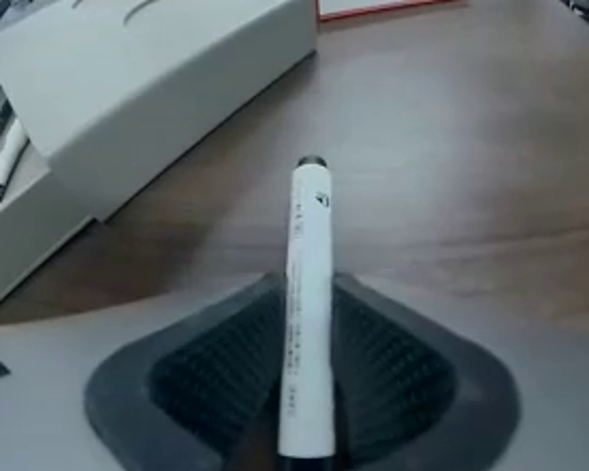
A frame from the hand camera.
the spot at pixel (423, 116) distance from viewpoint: 6.4 inches
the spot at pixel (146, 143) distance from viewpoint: 5.4 inches
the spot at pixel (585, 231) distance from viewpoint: 4.7 inches
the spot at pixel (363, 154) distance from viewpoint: 6.1 inches
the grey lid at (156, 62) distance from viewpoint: 5.0 inches
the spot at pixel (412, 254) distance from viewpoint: 5.0 inches
